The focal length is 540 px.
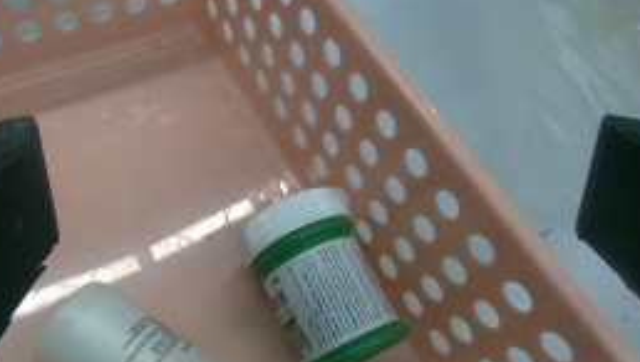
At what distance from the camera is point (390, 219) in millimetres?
180

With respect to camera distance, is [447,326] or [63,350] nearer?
[63,350]

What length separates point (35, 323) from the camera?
0.177 meters

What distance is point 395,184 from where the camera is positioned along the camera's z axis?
170 mm

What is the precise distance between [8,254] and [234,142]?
0.520ft

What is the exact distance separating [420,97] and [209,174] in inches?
3.96

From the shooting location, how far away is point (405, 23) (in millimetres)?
281

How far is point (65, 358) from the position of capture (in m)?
0.149

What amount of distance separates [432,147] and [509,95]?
0.458 feet

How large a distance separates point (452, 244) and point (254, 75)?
0.365 ft

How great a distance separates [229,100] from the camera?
0.772ft

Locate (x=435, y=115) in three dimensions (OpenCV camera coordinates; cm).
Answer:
(3.1, -1.8, 14.9)

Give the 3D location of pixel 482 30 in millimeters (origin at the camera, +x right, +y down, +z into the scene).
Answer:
(85, -79, 287)

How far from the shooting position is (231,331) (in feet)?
0.625

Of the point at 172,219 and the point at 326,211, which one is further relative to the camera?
the point at 172,219

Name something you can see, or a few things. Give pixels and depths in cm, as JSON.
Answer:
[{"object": "green jar", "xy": [326, 283], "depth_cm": 16.8}, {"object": "white table", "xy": [457, 8], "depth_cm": 29.2}]

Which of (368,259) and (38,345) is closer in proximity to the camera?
(38,345)

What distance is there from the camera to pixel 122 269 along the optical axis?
0.192 m
